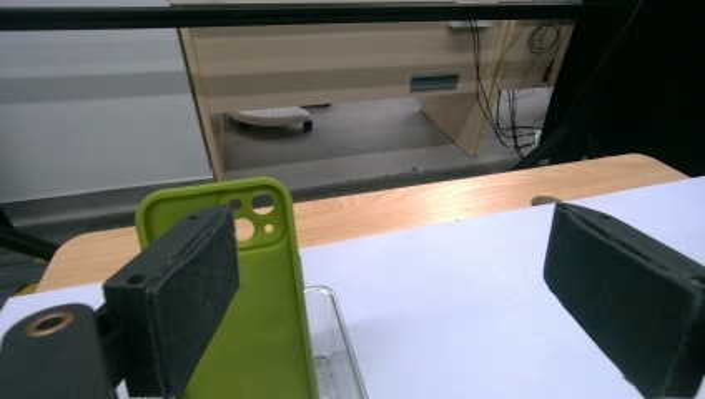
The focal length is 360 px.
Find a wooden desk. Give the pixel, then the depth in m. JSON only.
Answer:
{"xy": [350, 67], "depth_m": 1.320}

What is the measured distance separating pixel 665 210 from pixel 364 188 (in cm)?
111.9

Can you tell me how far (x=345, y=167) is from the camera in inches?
63.43

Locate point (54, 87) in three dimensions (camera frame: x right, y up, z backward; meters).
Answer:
(-0.890, 0.331, -1.060)

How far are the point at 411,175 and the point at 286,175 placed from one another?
54.1 centimetres

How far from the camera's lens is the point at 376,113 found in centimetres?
207.7

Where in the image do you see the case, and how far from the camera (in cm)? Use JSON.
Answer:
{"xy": [261, 283], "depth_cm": 20.0}

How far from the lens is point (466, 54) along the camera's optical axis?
1411mm

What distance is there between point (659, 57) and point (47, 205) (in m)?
2.121

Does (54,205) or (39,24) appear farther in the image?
(54,205)

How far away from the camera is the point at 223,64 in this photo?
3.912 feet

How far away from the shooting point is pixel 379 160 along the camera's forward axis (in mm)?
1671

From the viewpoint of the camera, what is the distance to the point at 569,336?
277 mm

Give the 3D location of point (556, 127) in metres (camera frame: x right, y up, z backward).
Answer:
(0.798, 0.282, -1.416)

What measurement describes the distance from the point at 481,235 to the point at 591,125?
1.265m

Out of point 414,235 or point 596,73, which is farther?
point 596,73

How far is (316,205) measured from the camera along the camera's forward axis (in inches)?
16.93

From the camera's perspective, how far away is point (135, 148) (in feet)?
4.049

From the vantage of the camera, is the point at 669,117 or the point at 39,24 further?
the point at 669,117
